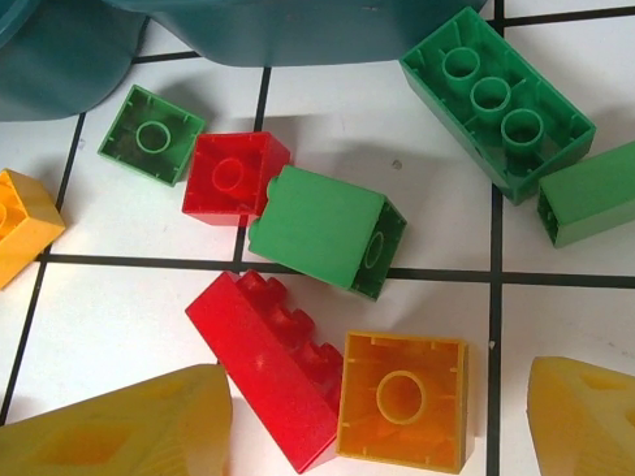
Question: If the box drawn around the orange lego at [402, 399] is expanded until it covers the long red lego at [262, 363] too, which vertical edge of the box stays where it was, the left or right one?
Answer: right

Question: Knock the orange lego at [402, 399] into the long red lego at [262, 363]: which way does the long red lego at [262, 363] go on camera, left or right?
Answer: left

